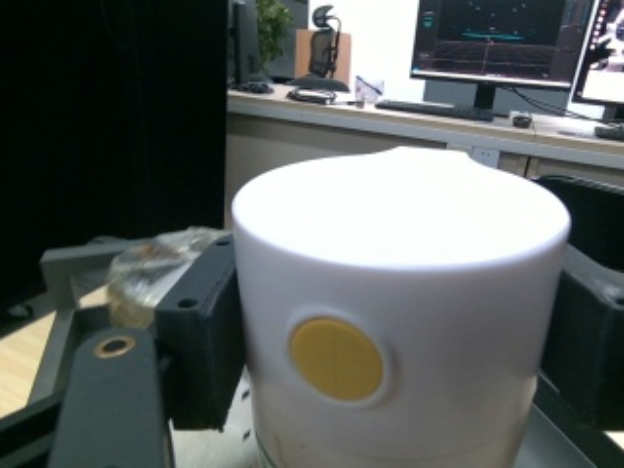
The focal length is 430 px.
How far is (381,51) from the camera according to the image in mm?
2833

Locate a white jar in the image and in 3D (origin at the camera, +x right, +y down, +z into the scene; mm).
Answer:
[400,322], at (13, 13, 61)

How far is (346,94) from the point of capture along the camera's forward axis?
186.8 centimetres

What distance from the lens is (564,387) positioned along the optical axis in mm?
80

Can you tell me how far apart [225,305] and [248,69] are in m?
2.149

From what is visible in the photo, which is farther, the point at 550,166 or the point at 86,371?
the point at 550,166

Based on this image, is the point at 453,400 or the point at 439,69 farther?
the point at 439,69

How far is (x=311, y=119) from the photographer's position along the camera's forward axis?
159.6 cm

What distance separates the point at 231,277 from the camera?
8.6 cm

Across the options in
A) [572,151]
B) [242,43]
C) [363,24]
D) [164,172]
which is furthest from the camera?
[363,24]

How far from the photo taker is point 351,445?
72 mm

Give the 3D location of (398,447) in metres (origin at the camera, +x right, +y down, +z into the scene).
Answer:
(0.015, 0.036, 0.070)

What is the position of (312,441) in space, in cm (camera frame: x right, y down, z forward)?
(0.0, 3.7, 7.6)

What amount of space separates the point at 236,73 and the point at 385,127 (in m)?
0.869

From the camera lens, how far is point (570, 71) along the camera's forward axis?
145.8cm

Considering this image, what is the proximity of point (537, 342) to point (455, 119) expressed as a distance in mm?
1551

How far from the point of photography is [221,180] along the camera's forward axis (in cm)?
156.5
